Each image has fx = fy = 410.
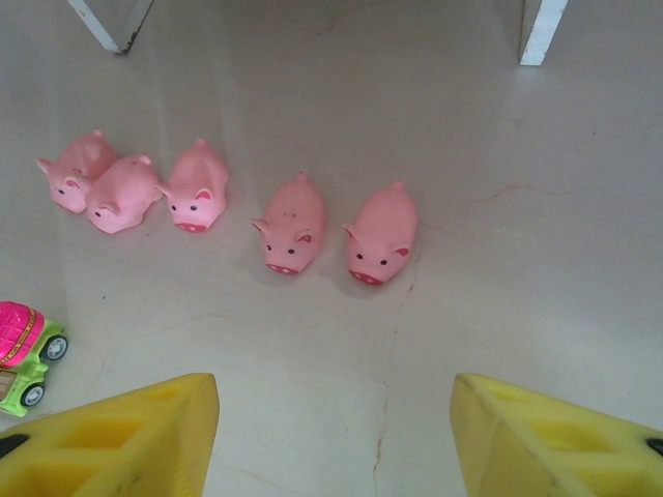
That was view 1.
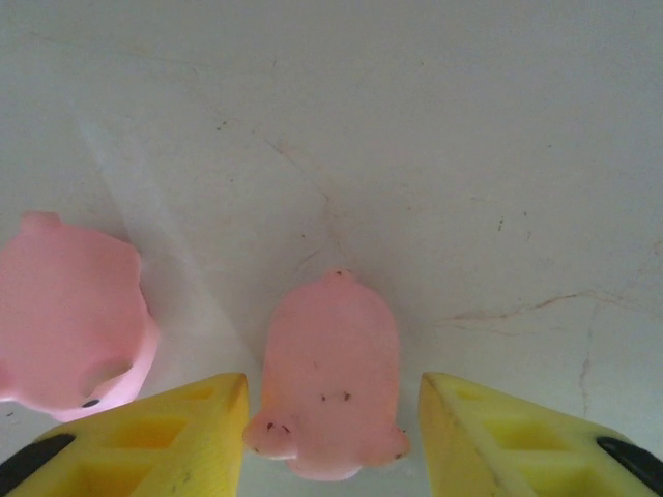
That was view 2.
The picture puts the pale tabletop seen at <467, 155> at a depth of 103 millimeters.
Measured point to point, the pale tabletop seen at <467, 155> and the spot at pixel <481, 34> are 31 millimeters apart.
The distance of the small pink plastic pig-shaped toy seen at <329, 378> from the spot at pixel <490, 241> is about 55 millimeters.
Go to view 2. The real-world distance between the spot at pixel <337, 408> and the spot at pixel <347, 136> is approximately 65 millimeters.
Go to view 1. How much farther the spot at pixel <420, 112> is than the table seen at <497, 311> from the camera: 47 millimeters.
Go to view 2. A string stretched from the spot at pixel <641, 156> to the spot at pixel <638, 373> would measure 56 millimeters.
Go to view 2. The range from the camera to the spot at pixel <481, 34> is 102 millimeters.
